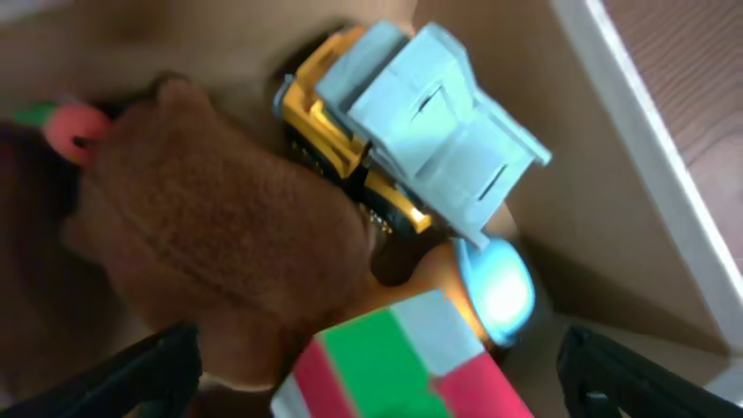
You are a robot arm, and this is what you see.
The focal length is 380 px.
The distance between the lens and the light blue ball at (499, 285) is 0.15 m.
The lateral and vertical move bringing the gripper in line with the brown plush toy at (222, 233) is 0.04 m to the left and 0.02 m up.
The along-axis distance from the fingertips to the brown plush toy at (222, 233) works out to 0.02 m.
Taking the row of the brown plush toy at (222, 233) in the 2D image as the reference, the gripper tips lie below it.
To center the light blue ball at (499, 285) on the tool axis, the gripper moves 0.05 m to the right and 0.02 m down.
